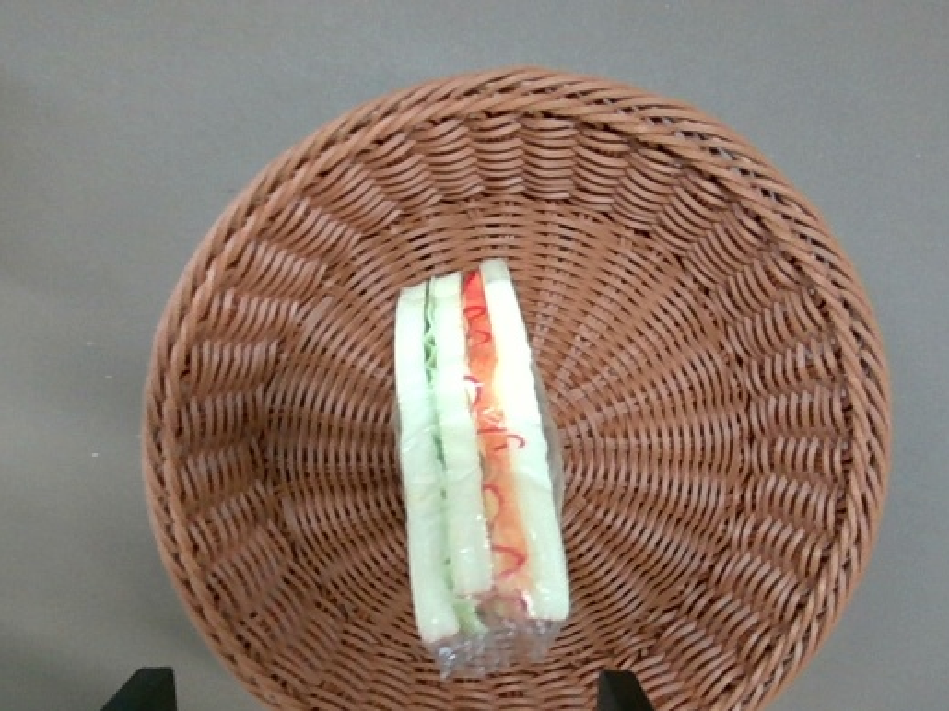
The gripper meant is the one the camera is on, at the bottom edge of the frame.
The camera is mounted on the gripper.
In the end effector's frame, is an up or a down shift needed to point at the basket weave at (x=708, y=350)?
up
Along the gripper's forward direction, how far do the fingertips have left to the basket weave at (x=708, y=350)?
approx. 16.0 cm
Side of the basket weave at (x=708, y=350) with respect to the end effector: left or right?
right
